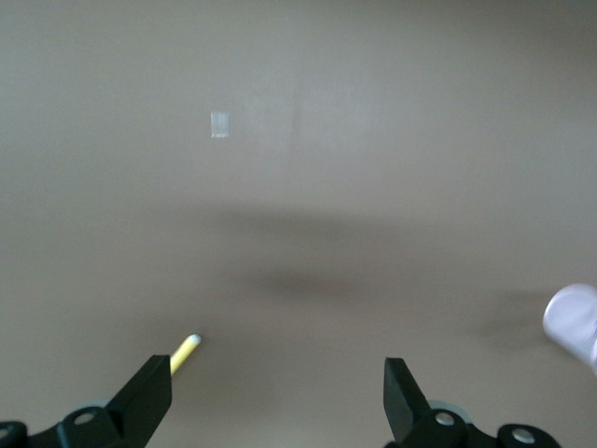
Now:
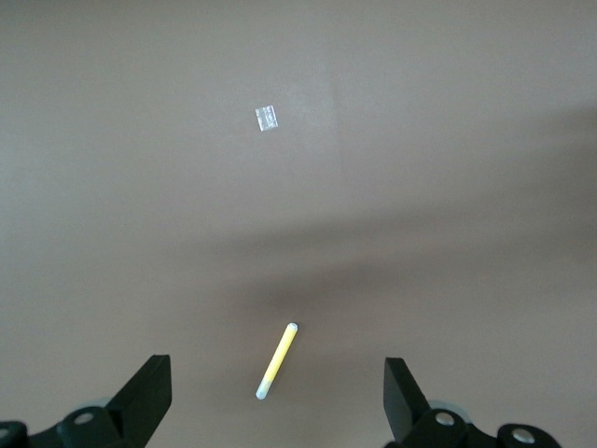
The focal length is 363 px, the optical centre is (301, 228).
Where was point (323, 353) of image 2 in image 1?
[220, 371]
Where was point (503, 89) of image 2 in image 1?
[460, 163]
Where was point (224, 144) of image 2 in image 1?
[170, 137]
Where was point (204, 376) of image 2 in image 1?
[94, 363]
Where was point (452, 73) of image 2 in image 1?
[416, 134]
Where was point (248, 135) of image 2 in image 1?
[197, 136]
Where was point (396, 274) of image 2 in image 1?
[311, 314]
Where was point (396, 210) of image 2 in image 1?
[327, 251]
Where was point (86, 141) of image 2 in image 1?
[23, 91]
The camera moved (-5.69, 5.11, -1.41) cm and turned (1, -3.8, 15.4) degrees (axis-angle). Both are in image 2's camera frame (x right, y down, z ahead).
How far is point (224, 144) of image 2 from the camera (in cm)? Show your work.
Match in image 1: (170, 137)
Lens distortion: small
With the camera's turn undone = (170, 137) rotated by (-1, 3.8, -15.4) degrees = (179, 179)
Parallax in x = 179 - 224 = -45 px
Pixels from centre = 179 - 301 = -122 px
Depth = (focal length × move right - pixels from centre × move ahead) / parallax = (363 × (-5.69) - (-122) × (-1.41)) / (-45) = (-2065.47 - 172.02) / (-45) = -2237.49 / (-45) = 49.7 cm
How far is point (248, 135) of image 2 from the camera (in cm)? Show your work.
Match in image 1: (197, 136)
Lens distortion: small
With the camera's turn undone = (197, 136) rotated by (-1, 3.8, -15.4) degrees = (203, 171)
Parallax in x = 203 - 248 = -45 px
Pixels from centre = 203 - 301 = -98 px
Depth = (focal length × move right - pixels from centre × move ahead) / parallax = (363 × (-5.69) - (-98) × (-1.41)) / (-45) = (-2065.47 - 138.18) / (-45) = -2203.65 / (-45) = 49.0 cm
